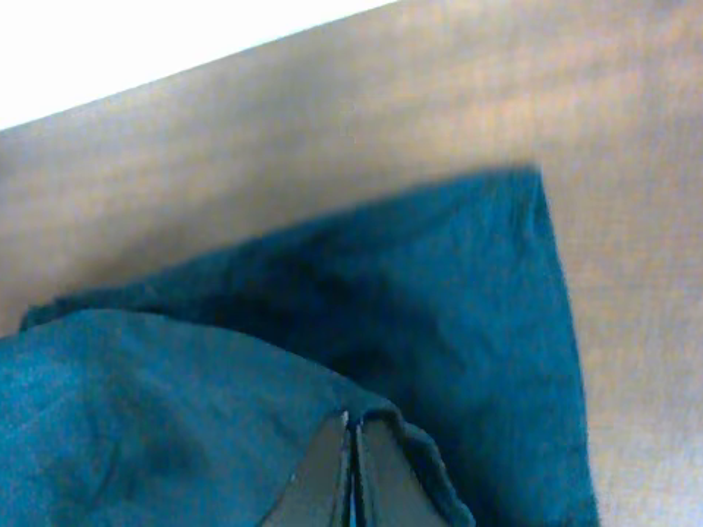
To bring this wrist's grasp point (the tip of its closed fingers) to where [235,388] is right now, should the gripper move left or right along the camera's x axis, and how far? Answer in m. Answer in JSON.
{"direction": "left", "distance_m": 0.080}

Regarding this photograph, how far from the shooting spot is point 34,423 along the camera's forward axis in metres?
0.382

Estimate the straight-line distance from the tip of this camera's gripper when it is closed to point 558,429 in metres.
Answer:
0.198

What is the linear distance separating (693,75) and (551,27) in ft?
0.300

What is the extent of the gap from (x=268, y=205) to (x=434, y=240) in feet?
0.478

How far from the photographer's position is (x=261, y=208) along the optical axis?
38.3 cm

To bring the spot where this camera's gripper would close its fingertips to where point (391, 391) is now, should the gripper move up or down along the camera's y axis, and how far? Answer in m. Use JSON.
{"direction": "down", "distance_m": 0.045}

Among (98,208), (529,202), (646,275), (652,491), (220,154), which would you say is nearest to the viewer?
(652,491)

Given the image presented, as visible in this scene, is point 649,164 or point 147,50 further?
point 147,50

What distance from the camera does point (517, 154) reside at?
0.304 metres

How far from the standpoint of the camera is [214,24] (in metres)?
0.416

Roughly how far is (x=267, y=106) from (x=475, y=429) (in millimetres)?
304

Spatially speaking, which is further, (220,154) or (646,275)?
(220,154)

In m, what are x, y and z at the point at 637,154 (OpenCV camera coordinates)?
(0.166, -0.063, 0.273)

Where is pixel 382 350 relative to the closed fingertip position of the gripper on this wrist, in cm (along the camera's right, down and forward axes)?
(2.0, 2.1, 21.0)

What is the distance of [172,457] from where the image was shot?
33.9 cm

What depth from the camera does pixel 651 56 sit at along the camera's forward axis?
0.927 ft

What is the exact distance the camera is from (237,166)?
1.332ft

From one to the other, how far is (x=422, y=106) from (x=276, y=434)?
248 millimetres

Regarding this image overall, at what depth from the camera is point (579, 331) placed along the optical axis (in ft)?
0.868

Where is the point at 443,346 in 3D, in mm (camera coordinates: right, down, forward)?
(55, 50, 285)

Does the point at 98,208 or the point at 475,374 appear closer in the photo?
the point at 475,374

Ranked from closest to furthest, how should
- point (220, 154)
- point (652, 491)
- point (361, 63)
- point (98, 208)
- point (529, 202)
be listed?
point (652, 491) → point (529, 202) → point (361, 63) → point (220, 154) → point (98, 208)

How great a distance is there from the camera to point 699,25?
0.901ft

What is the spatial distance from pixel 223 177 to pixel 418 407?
0.254 meters

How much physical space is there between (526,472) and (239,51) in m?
0.412

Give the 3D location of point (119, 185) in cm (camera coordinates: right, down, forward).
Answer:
(-23.1, -7.8, 47.0)
